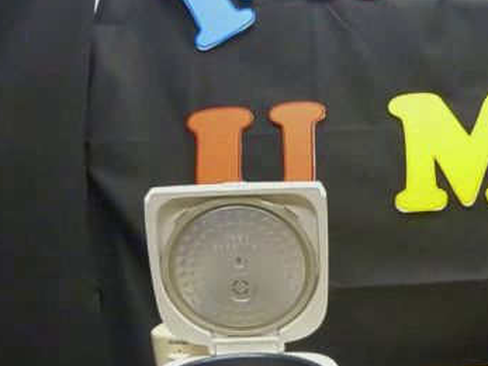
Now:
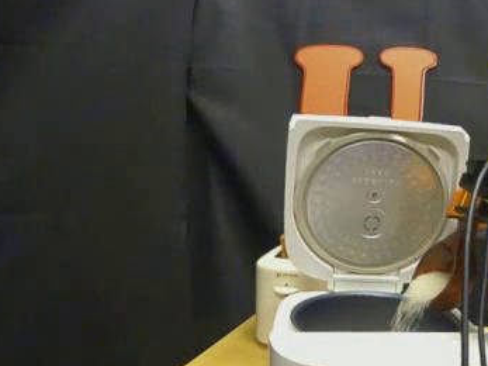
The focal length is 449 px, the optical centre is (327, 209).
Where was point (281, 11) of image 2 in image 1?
[173, 77]
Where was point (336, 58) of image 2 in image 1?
[227, 120]
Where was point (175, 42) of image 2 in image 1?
[72, 116]
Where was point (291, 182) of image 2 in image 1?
[155, 253]
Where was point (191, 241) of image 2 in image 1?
[108, 310]
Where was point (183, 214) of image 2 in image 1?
[97, 285]
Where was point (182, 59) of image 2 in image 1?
[81, 132]
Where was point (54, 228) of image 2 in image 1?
out of view
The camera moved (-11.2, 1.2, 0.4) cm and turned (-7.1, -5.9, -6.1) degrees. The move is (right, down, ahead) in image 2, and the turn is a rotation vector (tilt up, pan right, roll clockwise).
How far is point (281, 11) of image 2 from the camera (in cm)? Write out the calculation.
Same point in image 1: (173, 77)
Lens distortion: too large to triangulate
Estimated depth ≈ 92.6 cm
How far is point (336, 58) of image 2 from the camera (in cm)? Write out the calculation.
Same point in image 1: (227, 120)
Lens distortion: too large to triangulate
Estimated depth ≈ 91.7 cm
